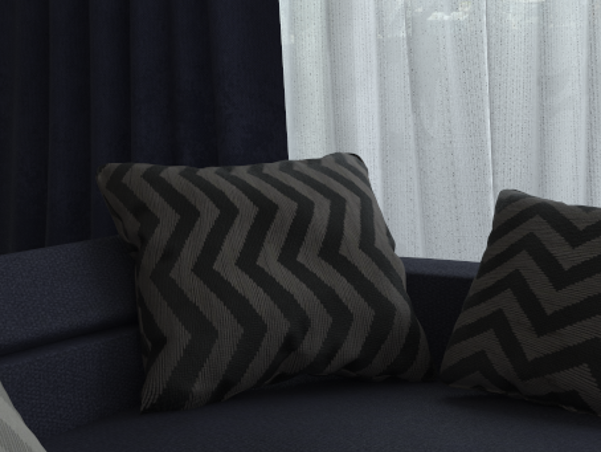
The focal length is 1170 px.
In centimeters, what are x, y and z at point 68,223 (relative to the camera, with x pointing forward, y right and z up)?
(376, -75, 1)

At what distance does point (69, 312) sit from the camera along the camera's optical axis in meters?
2.08

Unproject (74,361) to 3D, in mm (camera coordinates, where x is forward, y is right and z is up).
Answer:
(2051, -395, -235)

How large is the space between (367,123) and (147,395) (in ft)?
4.37

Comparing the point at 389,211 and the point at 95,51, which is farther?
the point at 95,51

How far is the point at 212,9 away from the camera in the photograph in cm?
330

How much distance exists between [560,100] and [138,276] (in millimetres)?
1195

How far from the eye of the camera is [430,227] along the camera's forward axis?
3056 mm

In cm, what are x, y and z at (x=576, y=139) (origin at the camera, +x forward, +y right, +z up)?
(286, 66, 21)

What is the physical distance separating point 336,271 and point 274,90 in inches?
45.3

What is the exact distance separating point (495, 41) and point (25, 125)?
5.48ft

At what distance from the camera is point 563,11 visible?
281 cm

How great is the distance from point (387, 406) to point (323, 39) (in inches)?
57.0

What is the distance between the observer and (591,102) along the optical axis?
2.78 m

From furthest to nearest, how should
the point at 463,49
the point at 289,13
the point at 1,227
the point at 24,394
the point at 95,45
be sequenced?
1. the point at 1,227
2. the point at 95,45
3. the point at 289,13
4. the point at 463,49
5. the point at 24,394

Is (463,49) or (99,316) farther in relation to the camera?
(463,49)

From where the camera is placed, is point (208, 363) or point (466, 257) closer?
point (208, 363)

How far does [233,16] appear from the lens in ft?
10.8

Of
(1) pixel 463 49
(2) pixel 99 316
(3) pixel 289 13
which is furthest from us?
(3) pixel 289 13

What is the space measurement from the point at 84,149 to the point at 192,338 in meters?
1.79

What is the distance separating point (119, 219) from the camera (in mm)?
2237

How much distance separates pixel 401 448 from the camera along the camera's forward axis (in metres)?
1.79

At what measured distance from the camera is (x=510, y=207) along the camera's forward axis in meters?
2.22
